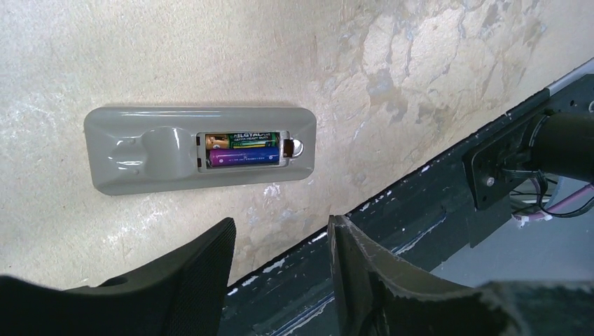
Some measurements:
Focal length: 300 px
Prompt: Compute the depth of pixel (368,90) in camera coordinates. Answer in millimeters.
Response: about 231 mm

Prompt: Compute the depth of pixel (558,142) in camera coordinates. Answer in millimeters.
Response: about 280 mm

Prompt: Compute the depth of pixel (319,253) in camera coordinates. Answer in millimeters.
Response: about 251 mm

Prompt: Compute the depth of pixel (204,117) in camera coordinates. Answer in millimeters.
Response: about 170 mm

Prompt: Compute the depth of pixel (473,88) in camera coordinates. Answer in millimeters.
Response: about 274 mm

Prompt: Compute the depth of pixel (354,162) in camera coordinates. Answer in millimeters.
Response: about 244 mm

